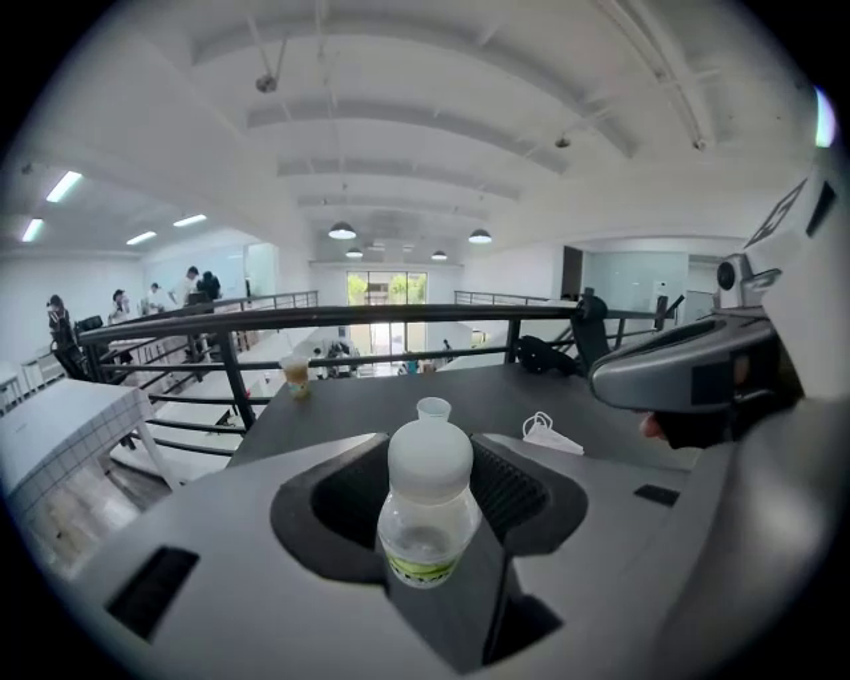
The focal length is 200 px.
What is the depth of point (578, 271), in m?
4.632
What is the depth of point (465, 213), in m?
5.645
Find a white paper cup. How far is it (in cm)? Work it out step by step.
Pixel: (432, 407)
Edge pixels: (417, 407), (450, 409)
Size in pixels = √((450 − 417)² + (409 − 407)²) = 33 px
True size ≈ 7.7 cm
Depth = focal length × true size / size in pixels = 200 × 7.7 / 33 = 46.7 cm
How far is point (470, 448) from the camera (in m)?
0.090
